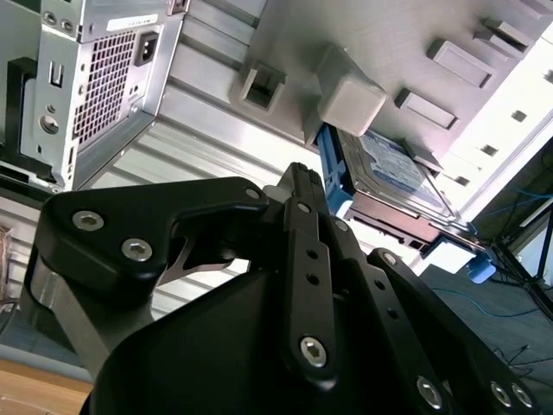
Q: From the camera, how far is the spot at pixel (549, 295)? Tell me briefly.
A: From the lens, the spot at pixel (549, 295) is about 104.6 cm away.
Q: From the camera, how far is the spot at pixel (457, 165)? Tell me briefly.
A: From the lens, the spot at pixel (457, 165) is about 35.6 cm away.
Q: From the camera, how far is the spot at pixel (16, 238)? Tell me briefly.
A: From the lens, the spot at pixel (16, 238) is about 42.8 cm away.
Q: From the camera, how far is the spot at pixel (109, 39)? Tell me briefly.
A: From the lens, the spot at pixel (109, 39) is about 20.4 cm away.
